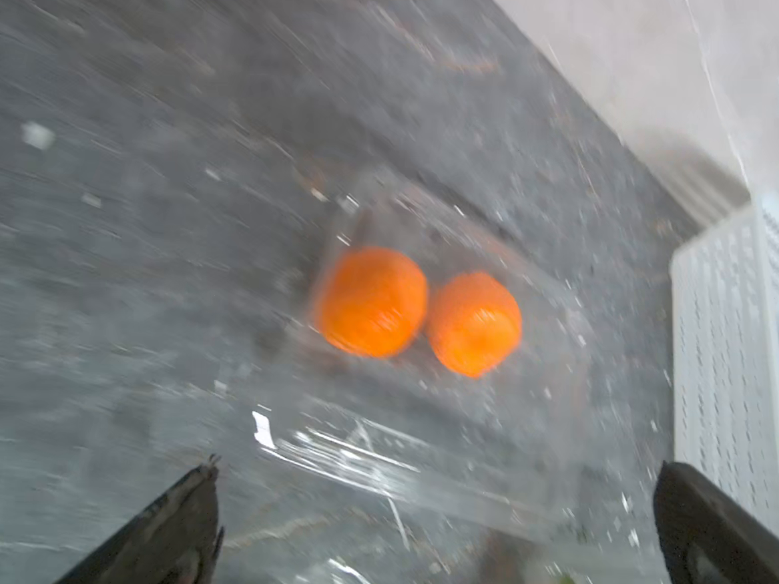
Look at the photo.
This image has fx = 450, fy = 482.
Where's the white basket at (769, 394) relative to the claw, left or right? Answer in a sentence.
Measured against the claw, the white basket at (769, 394) lies right.
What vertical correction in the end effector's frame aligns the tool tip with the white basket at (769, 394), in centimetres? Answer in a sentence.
The up/down offset of the white basket at (769, 394) from the tool axis, in the gripper frame, is 16.2cm down.
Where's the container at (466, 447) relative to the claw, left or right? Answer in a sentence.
Measured against the claw, the container at (466, 447) lies right.
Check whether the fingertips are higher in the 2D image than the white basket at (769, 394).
No.
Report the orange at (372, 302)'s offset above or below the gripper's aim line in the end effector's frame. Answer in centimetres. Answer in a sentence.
In the end effector's frame, the vertical correction needed to align with the orange at (372, 302) is 3.4cm down.
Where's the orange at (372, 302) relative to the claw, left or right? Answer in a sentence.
Measured against the claw, the orange at (372, 302) lies left.
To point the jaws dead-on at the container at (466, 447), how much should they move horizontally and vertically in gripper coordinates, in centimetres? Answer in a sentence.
Aligning the claw with the container at (466, 447) in the gripper's own frame takes 1.7cm right and 15.0cm down.
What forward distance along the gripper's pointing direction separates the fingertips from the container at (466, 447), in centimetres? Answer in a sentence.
In the gripper's forward direction, the gap from the tips to the container at (466, 447) measures 14.0cm.
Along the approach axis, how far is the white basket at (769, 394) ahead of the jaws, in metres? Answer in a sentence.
Along where the gripper points, the separation between its tips and the white basket at (769, 394) is 0.195m.
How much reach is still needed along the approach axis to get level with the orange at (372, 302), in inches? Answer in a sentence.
Ignoring sideways offset, the orange at (372, 302) is ahead of the fingertips along the approach axis by 4.8in.
